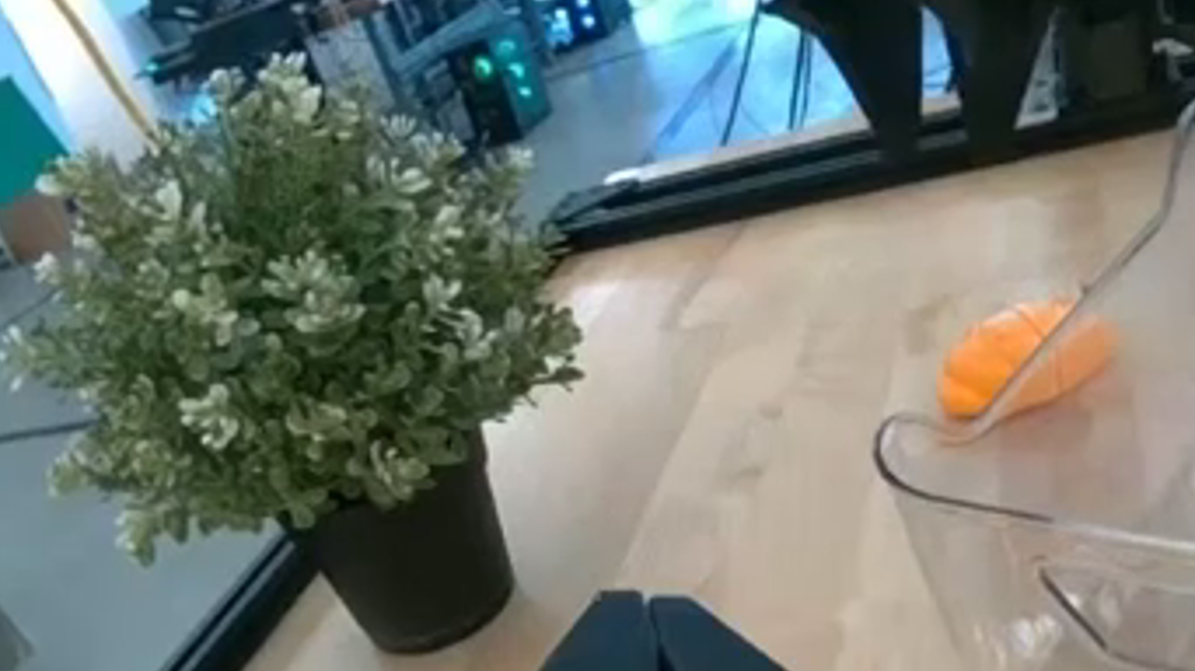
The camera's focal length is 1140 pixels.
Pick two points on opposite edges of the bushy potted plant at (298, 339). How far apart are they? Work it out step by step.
Actual span ≈ 15.6 cm
Opposite edges: (69, 256), (502, 413)
Apparent span = √((502 - 69)² + (413 - 256)²) = 461 px
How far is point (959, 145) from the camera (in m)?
0.684
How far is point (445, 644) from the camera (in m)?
0.451
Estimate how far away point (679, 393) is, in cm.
57.2
